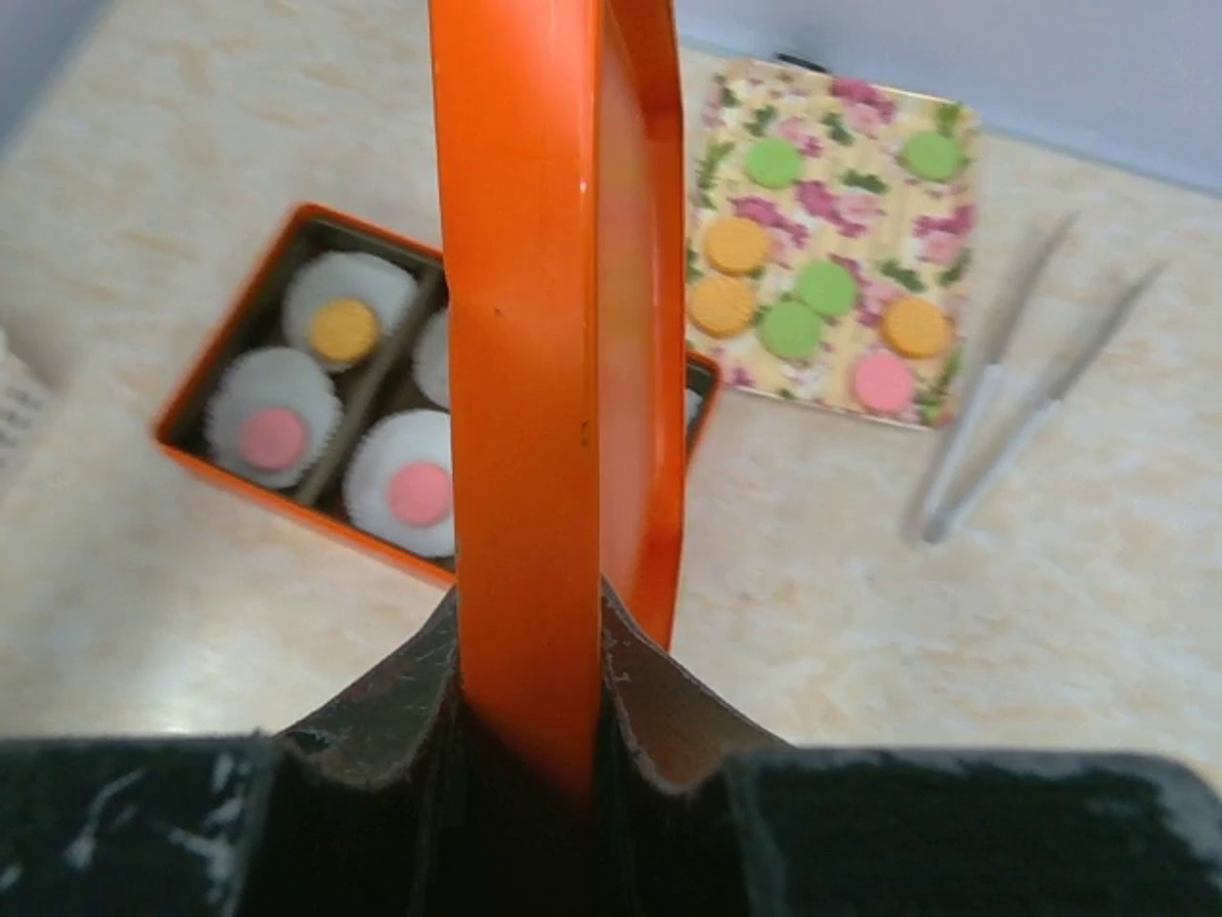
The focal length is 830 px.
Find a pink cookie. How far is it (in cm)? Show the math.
Pixel: (881, 381)
Edge pixels: (852, 383), (913, 383)
Apparent size = 913 - 852 = 61 px
True size ≈ 4.3 cm
Depth = focal length × true size / apparent size = 830 × 4.3 / 61 = 58.5 cm
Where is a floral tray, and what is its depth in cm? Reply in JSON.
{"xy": [829, 234], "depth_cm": 63.4}
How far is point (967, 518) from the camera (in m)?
0.56
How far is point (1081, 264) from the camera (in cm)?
63.5
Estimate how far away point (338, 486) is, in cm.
55.5
